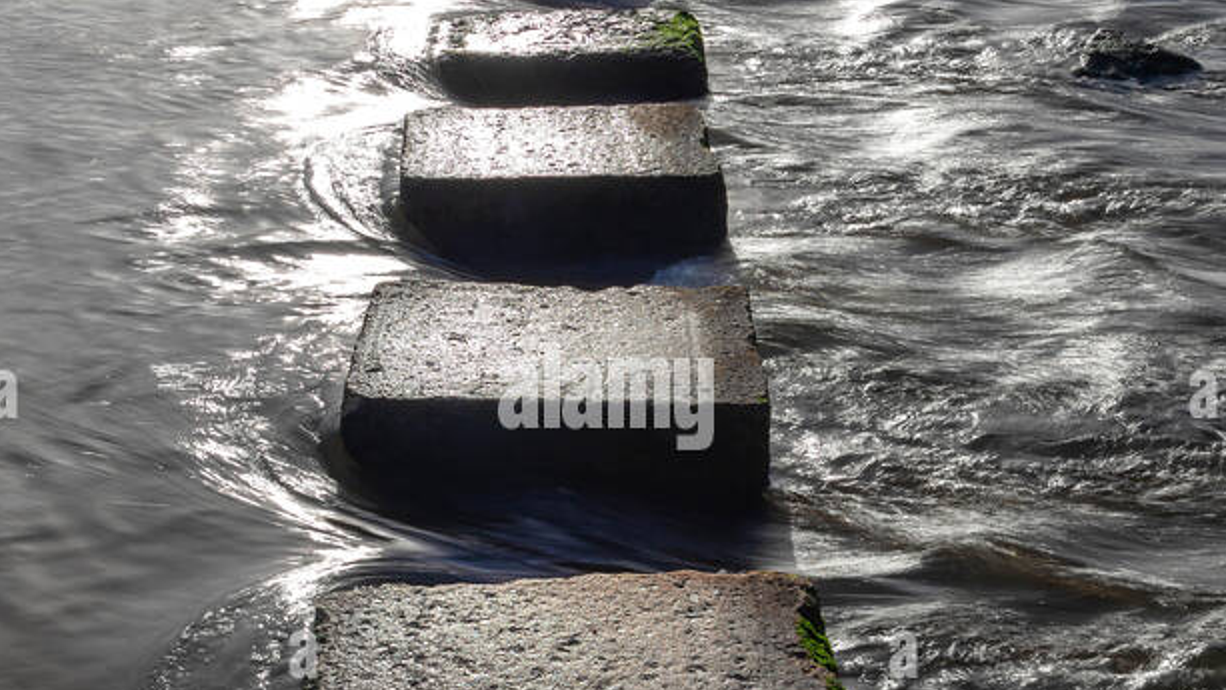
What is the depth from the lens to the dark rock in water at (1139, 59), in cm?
604.3
